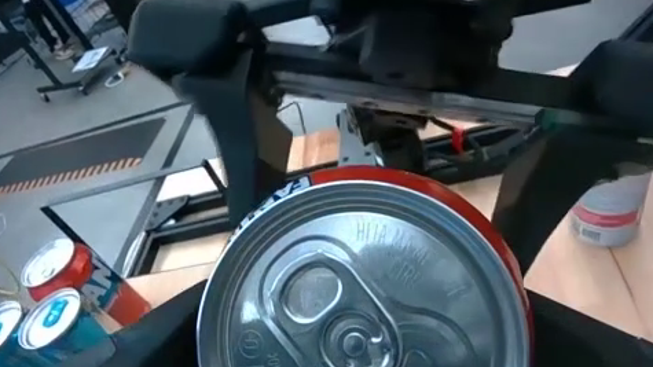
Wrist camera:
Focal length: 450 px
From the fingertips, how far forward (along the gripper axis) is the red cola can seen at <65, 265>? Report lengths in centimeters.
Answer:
26.4
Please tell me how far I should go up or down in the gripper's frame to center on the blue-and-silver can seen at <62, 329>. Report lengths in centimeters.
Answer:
12.7 down
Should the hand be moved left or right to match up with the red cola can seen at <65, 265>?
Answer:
left
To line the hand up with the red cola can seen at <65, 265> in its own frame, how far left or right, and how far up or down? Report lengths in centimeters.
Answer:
24.0 left and 11.8 down
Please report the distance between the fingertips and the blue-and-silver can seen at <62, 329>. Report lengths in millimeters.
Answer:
295
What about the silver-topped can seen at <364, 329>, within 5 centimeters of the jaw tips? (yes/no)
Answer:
Yes
